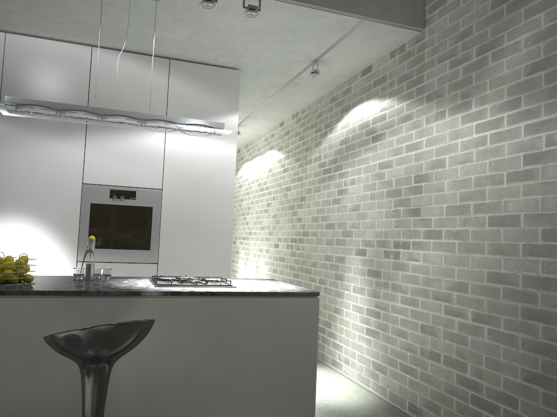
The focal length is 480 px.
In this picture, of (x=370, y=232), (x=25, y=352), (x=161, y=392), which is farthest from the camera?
(x=370, y=232)

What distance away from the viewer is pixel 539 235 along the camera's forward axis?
2673 millimetres

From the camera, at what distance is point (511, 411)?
278 cm

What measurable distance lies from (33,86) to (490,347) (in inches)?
163

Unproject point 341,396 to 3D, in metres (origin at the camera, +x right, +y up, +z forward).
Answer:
(0.53, -1.58, 4.06)

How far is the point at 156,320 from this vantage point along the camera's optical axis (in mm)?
2645

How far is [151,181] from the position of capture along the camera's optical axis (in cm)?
452

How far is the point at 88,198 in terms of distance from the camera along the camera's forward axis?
170 inches

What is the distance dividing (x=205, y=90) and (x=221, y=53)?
42 cm

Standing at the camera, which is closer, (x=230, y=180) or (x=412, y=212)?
(x=412, y=212)

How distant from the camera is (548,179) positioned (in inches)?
104

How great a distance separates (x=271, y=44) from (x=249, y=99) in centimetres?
172

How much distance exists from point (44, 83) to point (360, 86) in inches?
115

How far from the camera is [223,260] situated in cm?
472

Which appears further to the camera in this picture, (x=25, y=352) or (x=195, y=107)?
(x=195, y=107)

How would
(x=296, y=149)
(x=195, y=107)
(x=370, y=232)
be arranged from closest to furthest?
(x=370, y=232)
(x=195, y=107)
(x=296, y=149)

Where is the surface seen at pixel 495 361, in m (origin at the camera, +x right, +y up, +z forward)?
(1.31, -0.93, 2.92)

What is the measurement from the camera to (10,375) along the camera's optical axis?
2.40 metres

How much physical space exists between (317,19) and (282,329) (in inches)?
92.8

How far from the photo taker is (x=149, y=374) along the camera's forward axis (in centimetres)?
262

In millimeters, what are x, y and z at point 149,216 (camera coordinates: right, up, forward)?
(-1204, -79, 4497)

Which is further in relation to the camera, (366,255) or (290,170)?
(290,170)

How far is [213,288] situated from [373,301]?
6.15 feet
